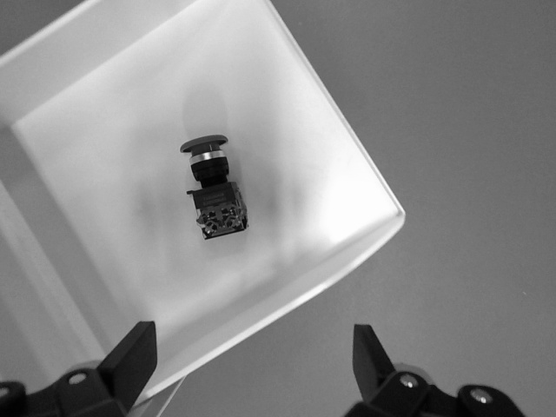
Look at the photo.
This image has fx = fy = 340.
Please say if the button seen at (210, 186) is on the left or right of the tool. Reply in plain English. From what I can see, left.
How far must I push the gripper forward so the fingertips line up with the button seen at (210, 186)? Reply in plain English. About 11.2cm.
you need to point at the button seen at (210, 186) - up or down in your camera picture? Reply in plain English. Go up to aim at the button seen at (210, 186).
